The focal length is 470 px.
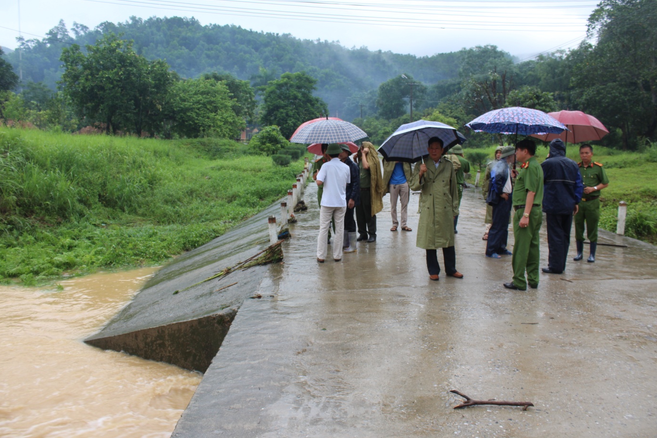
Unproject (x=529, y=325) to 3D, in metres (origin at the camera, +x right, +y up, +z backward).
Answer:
(1.93, -1.02, -4.49)

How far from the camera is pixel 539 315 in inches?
186

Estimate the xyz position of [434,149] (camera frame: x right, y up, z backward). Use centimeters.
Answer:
(124, 81, -547)

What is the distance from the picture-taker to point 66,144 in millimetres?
15254

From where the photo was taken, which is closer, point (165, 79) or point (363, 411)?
point (363, 411)

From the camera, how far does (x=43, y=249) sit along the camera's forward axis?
414 inches

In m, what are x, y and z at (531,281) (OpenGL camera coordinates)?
(2.40, -0.74, -5.53)

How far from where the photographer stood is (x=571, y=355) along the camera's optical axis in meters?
3.88

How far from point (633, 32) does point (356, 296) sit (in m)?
29.3

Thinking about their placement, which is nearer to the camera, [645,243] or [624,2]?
[645,243]

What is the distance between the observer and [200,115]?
33.9 meters

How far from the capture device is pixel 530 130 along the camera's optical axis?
6526 mm

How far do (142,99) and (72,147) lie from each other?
16.1 m

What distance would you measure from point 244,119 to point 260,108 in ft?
11.7

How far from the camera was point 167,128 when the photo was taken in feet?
114

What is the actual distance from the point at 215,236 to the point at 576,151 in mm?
22076

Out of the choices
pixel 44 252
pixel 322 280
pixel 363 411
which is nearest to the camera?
pixel 363 411

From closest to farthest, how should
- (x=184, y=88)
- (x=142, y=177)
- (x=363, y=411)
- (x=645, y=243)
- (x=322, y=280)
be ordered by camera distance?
(x=363, y=411), (x=322, y=280), (x=645, y=243), (x=142, y=177), (x=184, y=88)

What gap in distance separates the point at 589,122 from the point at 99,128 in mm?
30491

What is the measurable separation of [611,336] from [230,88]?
2084 inches

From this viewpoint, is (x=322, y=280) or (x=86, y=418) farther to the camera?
(x=322, y=280)

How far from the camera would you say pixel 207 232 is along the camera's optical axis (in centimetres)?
1289

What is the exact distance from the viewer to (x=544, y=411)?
3.12 meters
